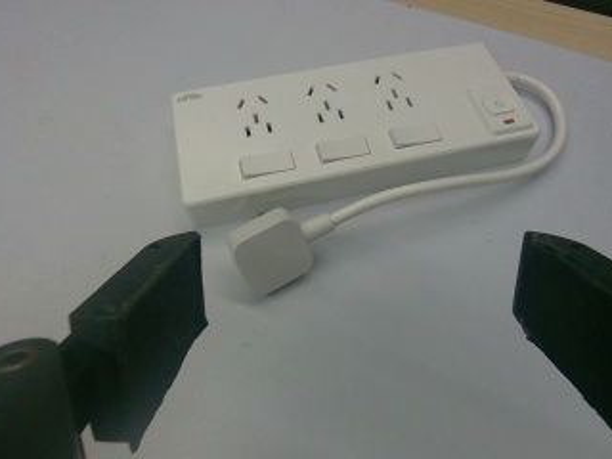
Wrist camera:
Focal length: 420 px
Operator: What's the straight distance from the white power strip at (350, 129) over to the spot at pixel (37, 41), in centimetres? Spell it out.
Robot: Twenty-six centimetres.
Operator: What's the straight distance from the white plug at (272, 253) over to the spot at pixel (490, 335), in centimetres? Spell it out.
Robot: Twelve centimetres.
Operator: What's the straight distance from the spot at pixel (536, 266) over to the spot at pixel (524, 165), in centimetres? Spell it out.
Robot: Eighteen centimetres.
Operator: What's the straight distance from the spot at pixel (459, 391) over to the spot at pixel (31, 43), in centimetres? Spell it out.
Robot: Thirty-eight centimetres.
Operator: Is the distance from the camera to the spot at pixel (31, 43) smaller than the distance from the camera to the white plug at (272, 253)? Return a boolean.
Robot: False
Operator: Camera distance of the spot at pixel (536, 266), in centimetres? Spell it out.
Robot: Nine centimetres.
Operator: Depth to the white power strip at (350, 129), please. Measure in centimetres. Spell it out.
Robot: Twenty-four centimetres.
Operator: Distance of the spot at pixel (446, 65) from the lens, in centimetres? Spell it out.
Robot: Twenty-seven centimetres.
